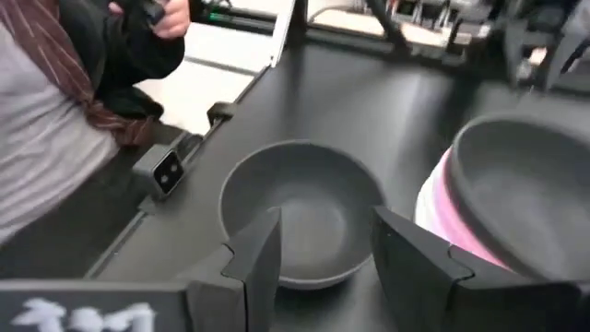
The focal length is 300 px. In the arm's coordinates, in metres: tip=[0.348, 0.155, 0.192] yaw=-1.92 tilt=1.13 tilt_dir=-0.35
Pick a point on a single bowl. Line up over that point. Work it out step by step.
Single bowl: at (305, 207)
Spot straight below the gripper: below the image
Gap right in the image ~ -0.002 m
Gap up in the image ~ 0.133 m
Image right, in the arm's axes = (cos(yaw), sin(yaw)) = (cos(-1.92), sin(-1.92)) = (-0.342, -0.940)
Image up, in the arm's axes = (-sin(yaw), cos(yaw)) = (0.940, -0.342)
Move = gap right * image right + gap up * image up = -0.002 * (-0.342, -0.940) + 0.133 * (0.940, -0.342) = (0.126, -0.044) m
Target = tip + move = (0.348, 0.155) + (0.126, -0.044) = (0.474, 0.111) m
Length of the move = sqrt(0.126**2 + (-0.044)**2) = 0.133 m
Lined up to begin with (within 0.02 m)? 0.133 >= 0.02, so no
